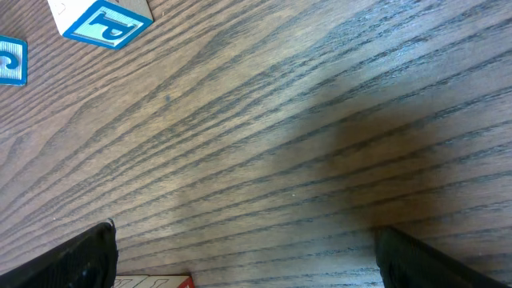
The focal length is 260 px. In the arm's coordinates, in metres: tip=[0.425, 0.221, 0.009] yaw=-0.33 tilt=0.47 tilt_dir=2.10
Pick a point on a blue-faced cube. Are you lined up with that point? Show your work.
Blue-faced cube: pixel (104, 23)
Going straight down, the gripper lands at: (271, 215)
Error right in the image: about -0.075 m
Error up in the image: about 0.084 m
Image right, in the arm's axes = (cos(yaw), sin(yaw)) = (cos(-0.33), sin(-0.33)) = (0.946, -0.324)
Image up, in the arm's axes = (-sin(yaw), cos(yaw)) = (0.324, 0.946)
Move = error right * image right + error up * image up = -0.075 * (0.946, -0.324) + 0.084 * (0.324, 0.946) = (-0.044, 0.104) m
Target = tip + move = (0.425, 0.221) + (-0.044, 0.104) = (0.381, 0.325) m
Length of the move = sqrt((-0.044)^2 + 0.104^2) = 0.113 m
Lined up (within 0.02 m)? 0.113 >= 0.02, so no
